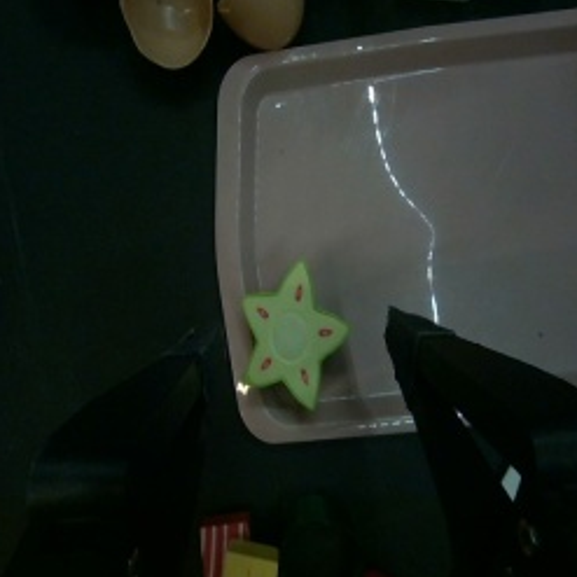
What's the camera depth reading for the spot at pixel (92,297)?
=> about 237 millimetres
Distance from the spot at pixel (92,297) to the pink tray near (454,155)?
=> about 238 millimetres
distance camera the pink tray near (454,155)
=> about 222 millimetres
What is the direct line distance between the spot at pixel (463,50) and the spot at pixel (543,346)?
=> about 140 millimetres
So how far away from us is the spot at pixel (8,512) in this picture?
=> about 232 millimetres
